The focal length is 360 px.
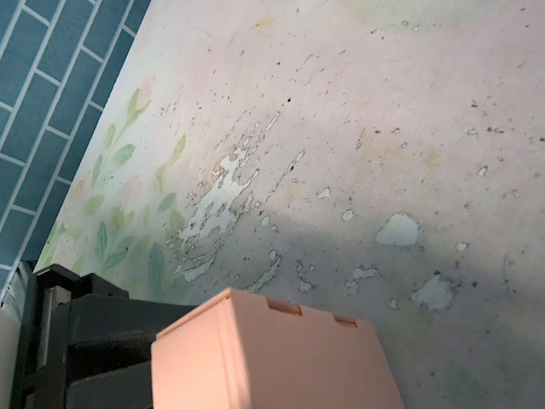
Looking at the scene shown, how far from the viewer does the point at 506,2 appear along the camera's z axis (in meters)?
0.206

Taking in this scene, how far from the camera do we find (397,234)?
19.9 centimetres

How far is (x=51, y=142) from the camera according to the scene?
557 mm

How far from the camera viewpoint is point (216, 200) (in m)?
0.303

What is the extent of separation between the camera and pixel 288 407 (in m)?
0.103

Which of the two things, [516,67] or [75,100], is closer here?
[516,67]

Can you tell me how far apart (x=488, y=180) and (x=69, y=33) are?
1.928ft

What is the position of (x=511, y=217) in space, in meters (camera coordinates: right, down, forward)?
(0.106, 0.006, 0.170)

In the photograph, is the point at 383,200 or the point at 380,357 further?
the point at 383,200

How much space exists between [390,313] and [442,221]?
0.050 m

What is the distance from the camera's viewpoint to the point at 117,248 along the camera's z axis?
1.253 ft

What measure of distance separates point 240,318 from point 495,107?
0.164 m

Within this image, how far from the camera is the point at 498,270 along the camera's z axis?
0.165 metres

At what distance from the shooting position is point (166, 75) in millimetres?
436

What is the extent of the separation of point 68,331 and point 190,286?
0.153 m

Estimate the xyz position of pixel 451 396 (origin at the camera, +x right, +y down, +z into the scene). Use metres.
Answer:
(0.077, 0.078, 0.159)

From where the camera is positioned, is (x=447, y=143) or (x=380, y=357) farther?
(x=447, y=143)

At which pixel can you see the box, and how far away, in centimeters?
(284, 365), 11.2 centimeters
